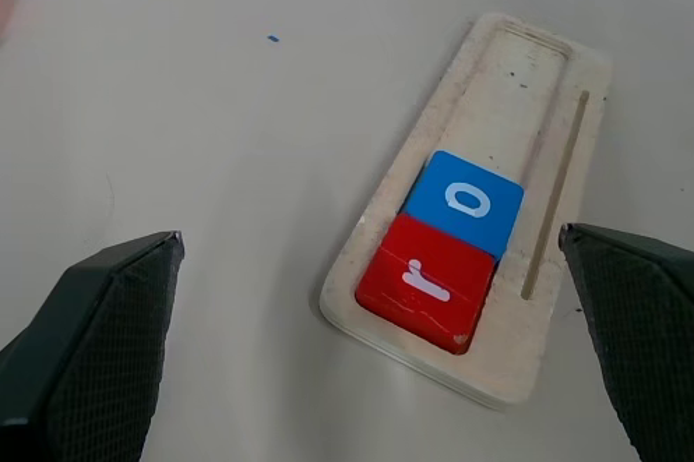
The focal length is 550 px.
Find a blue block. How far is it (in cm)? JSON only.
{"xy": [458, 198], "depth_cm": 17.5}
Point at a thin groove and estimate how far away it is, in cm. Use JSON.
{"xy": [585, 97], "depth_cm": 22.0}
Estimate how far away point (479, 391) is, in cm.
14.2
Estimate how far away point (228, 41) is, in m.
0.220
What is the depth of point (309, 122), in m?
0.199
